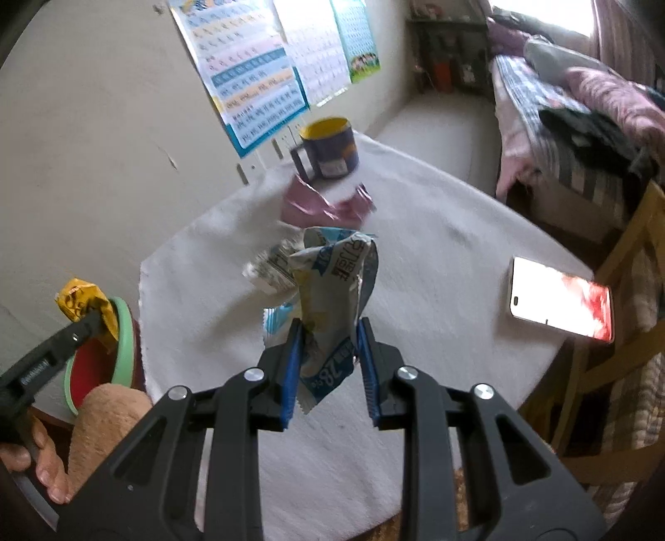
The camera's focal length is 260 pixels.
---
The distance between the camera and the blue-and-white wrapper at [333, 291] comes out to 11 cm.
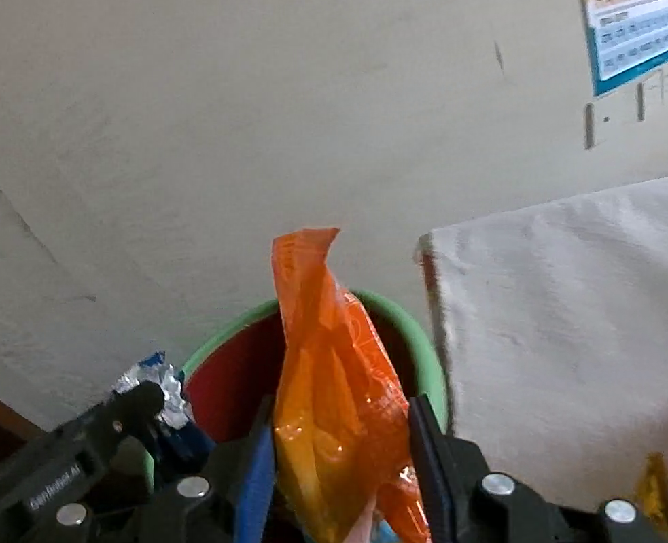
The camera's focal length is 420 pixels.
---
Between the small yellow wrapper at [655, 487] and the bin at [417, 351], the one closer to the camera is the small yellow wrapper.
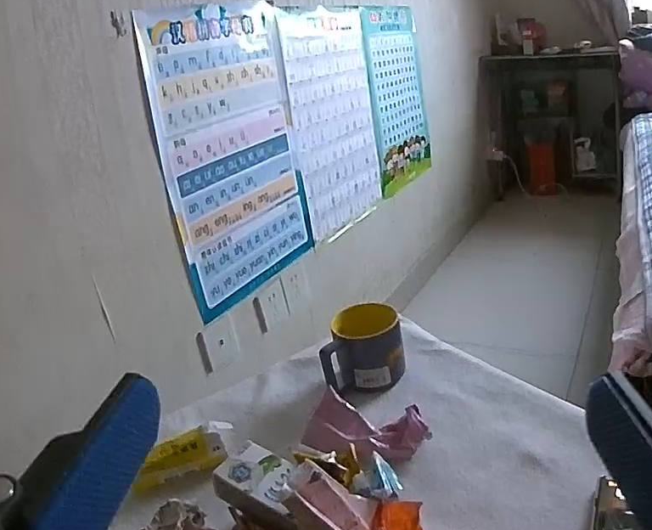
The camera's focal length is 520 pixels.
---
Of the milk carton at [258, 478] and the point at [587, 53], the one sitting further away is the point at [587, 53].
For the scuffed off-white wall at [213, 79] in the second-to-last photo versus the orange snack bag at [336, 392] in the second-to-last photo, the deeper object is the scuffed off-white wall.
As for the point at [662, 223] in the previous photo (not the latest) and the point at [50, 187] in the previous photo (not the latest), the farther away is the point at [50, 187] in the previous photo (not the latest).
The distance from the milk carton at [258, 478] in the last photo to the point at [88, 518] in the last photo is 37 cm.
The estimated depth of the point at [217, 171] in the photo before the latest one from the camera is 43 cm.
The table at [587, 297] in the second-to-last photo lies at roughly 28 cm from the camera.
